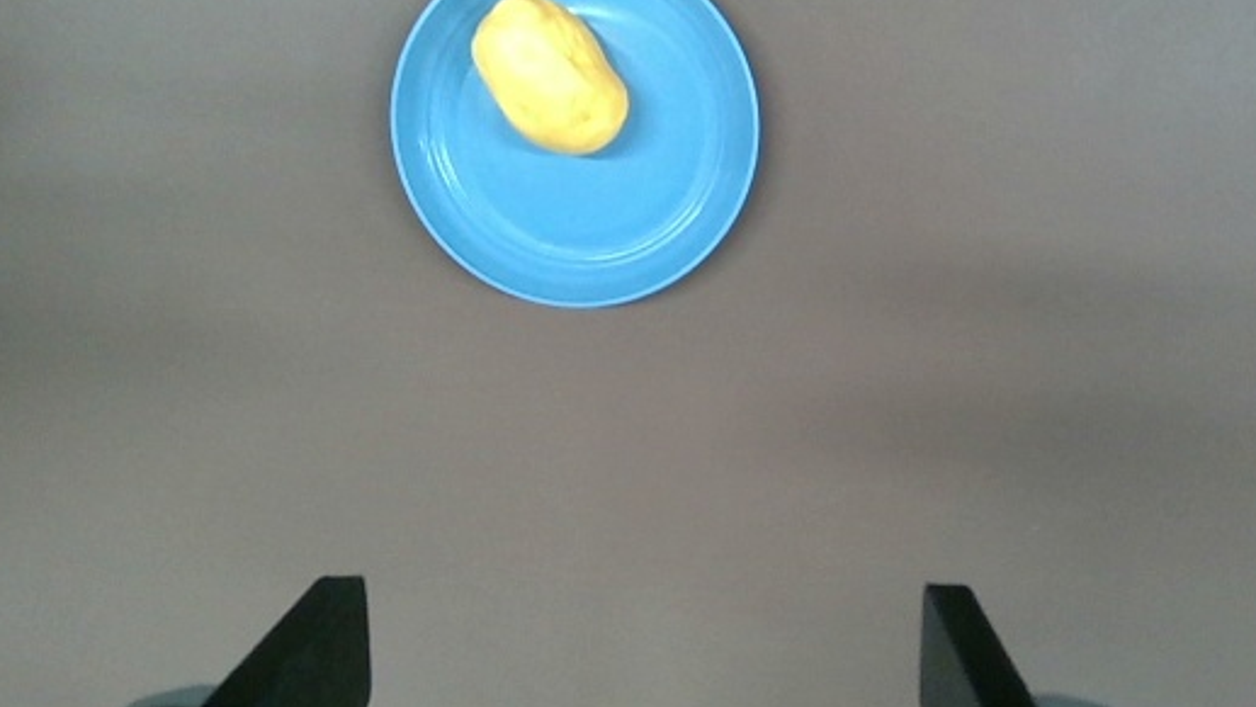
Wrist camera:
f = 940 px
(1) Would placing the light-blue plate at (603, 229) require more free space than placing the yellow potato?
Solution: Yes.
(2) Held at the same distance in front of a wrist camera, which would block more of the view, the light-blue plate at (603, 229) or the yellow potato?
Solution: The light-blue plate.
